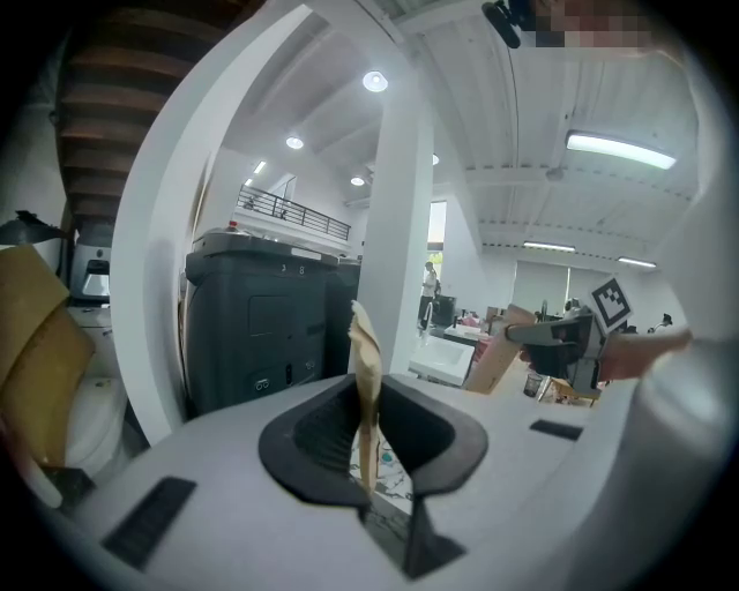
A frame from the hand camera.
Looking at the point at (501, 162) and the point at (283, 226), the camera sits closer to the point at (501, 162).
Along the camera's viewing axis, the point at (378, 300) is 0.78 m out.
Of the point at (476, 249) and the point at (449, 380), the lower depth value goes to the point at (449, 380).
